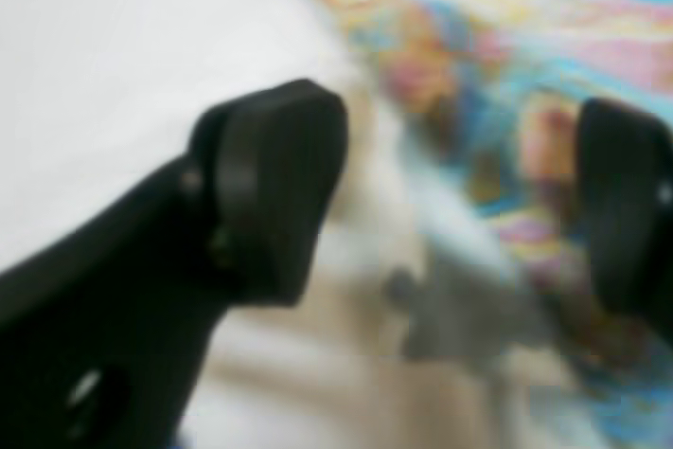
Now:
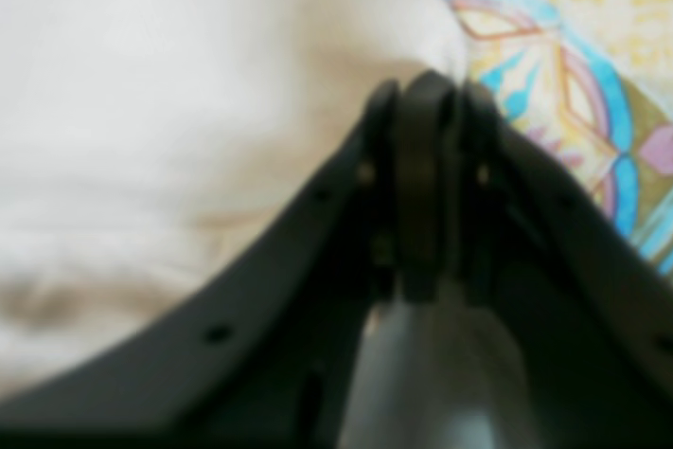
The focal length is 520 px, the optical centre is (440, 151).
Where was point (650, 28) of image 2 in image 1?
out of view
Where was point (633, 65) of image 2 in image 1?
out of view
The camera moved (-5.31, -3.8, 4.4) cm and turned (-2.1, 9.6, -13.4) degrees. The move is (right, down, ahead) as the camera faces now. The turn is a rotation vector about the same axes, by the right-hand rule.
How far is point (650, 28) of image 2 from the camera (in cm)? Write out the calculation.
Match in image 1: out of view, so can't triangulate
Depth ≈ 11.7 cm
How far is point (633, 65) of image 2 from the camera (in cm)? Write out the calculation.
Match in image 1: out of view, so can't triangulate
Depth ≈ 11.8 cm
